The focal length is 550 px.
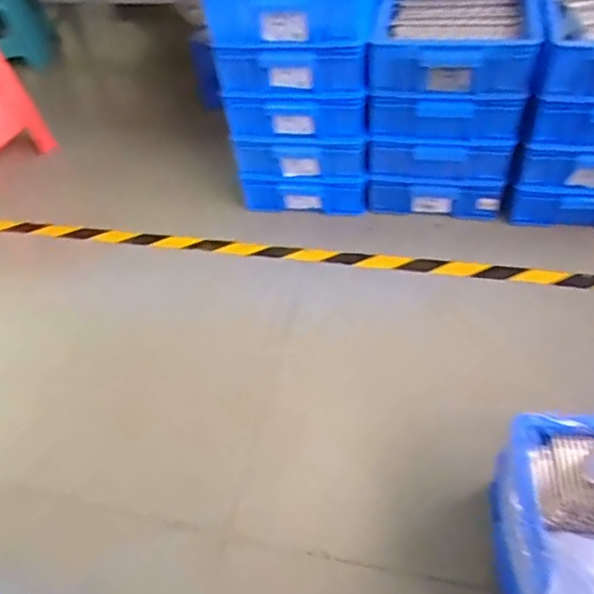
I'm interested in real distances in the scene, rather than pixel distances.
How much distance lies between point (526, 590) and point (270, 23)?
0.948 meters

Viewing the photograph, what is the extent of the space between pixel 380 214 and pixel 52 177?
1.177m

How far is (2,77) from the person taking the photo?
4.582ft

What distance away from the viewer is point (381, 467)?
0.959 metres

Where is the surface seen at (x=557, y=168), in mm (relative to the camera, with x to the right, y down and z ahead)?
(523, -258, 1096)

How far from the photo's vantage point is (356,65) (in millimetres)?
1015

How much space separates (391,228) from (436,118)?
11.11 inches

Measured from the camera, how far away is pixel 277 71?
1.054 m

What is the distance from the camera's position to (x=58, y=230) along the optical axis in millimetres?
1336

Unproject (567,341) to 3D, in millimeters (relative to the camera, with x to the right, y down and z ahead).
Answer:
(549, 90, 1106)

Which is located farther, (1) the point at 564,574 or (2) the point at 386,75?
(2) the point at 386,75

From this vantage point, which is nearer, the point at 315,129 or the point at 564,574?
the point at 564,574

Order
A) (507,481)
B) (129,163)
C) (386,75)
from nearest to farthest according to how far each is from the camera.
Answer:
(507,481) → (386,75) → (129,163)

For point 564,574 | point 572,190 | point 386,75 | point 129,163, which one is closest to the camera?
point 564,574

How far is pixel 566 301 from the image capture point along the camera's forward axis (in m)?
1.080

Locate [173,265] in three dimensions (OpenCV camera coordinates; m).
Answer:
(-0.269, -0.070, 1.205)

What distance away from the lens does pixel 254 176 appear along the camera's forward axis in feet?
4.121

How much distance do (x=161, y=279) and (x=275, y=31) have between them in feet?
1.830

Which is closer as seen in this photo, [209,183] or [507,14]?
[507,14]

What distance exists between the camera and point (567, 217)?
118.4 cm

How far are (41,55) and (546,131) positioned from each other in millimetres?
1608

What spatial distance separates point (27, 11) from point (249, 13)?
1.182 m

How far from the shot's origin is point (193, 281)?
119.7 cm
